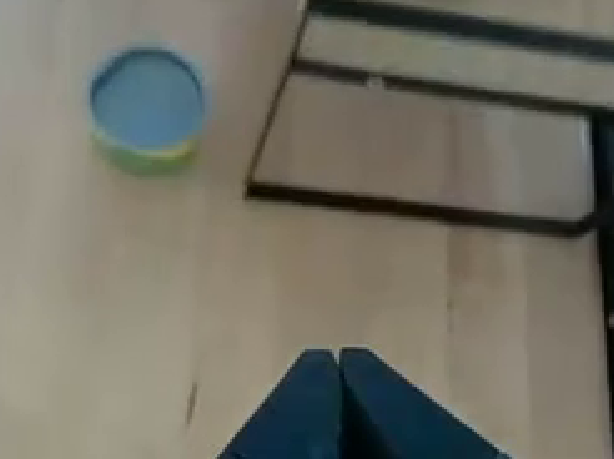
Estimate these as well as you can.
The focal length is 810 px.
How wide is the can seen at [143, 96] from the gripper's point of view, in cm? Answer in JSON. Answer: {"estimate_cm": 6.2}
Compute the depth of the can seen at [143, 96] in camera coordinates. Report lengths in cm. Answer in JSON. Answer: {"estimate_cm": 44.2}
